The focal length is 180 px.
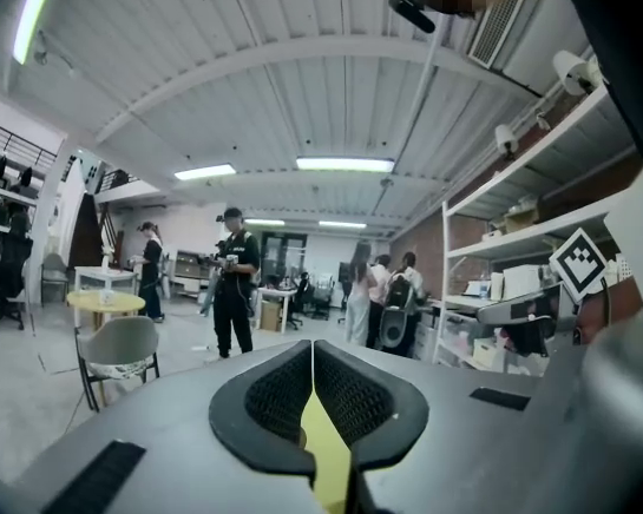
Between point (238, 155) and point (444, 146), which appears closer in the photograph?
point (444, 146)

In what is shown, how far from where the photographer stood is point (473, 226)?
6.527ft

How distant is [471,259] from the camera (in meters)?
2.018

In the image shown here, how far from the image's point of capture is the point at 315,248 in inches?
199.97

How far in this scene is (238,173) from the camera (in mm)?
3091

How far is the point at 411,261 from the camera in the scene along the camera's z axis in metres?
2.283

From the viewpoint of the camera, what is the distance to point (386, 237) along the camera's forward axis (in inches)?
206.61

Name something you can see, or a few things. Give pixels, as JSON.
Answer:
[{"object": "tablecloth", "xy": [325, 454]}]

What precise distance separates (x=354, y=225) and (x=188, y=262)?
14.582 feet

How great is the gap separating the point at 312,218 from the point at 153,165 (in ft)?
13.233

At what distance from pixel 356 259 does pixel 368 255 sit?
6.45 inches

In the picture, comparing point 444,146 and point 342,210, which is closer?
point 444,146

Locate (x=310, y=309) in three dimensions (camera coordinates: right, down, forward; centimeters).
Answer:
(-29.9, 153.0, 507.4)

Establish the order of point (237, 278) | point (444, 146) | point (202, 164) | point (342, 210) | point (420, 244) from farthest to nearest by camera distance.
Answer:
point (342, 210), point (420, 244), point (202, 164), point (444, 146), point (237, 278)

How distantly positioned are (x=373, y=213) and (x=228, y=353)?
4445 millimetres

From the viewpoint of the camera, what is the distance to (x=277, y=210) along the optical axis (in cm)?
502.9

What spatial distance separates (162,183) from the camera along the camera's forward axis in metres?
3.048

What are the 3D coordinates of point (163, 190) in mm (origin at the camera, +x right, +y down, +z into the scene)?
(-3705, -1574, 3169)
